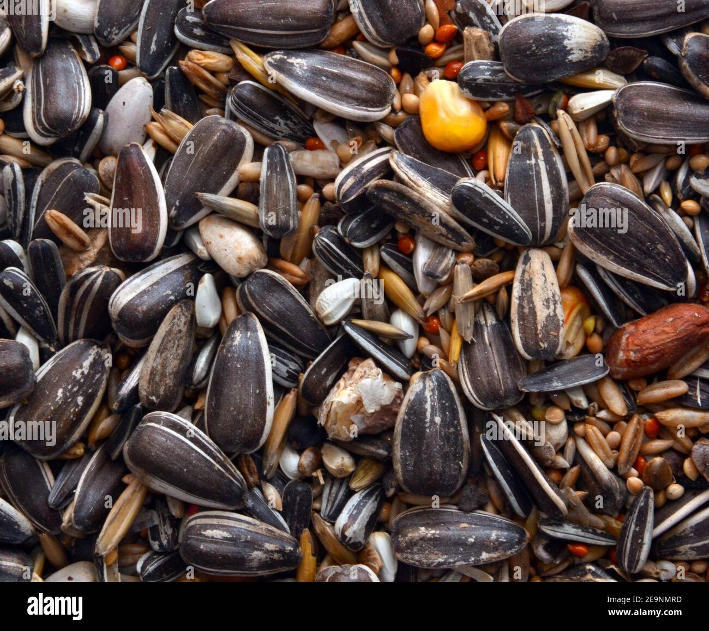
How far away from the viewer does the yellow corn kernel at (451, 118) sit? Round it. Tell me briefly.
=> From the lens, the yellow corn kernel at (451, 118) is about 11 cm away.
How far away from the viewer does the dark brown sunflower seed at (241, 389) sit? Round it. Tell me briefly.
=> From the lens, the dark brown sunflower seed at (241, 389) is about 11 cm away.
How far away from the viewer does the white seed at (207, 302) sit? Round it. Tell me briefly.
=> From the lens, the white seed at (207, 302) is about 11 cm away.
